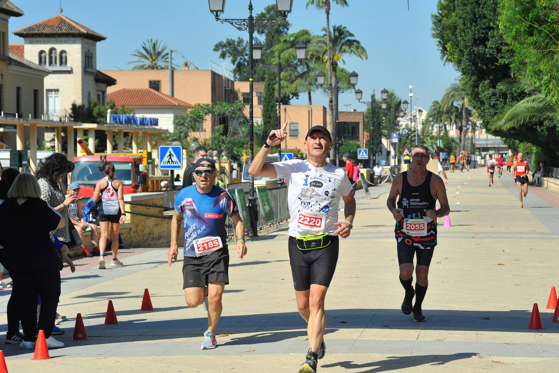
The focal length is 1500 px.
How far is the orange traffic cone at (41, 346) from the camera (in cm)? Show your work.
Edges: (42, 330), (36, 360)
Physical size ≈ 27.0 cm
Size in pixels = sqrt((42 - 36)^2 + (360 - 330)^2) = 31 px
Depth = focal length * physical size / size in pixels = 1500 * 27.0 / 31 = 1306.5 cm
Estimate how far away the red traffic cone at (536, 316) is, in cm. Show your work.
Edges: (534, 303), (539, 329)
Physical size ≈ 26.6 cm
Size in pixels = sqrt((539 - 534)^2 + (329 - 303)^2) = 26 px
Depth = focal length * physical size / size in pixels = 1500 * 26.6 / 26 = 1534.6 cm
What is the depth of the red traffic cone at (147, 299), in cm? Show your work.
Edges: (147, 288), (147, 310)
Physical size ≈ 26.5 cm
Size in pixels = 310 - 288 = 22 px
Depth = focal length * physical size / size in pixels = 1500 * 26.5 / 22 = 1806.8 cm
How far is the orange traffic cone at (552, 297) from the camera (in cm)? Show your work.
Edges: (554, 286), (547, 309)
Physical size ≈ 27.8 cm
Size in pixels = sqrt((554 - 547)^2 + (309 - 286)^2) = 24 px
Depth = focal length * physical size / size in pixels = 1500 * 27.8 / 24 = 1737.5 cm
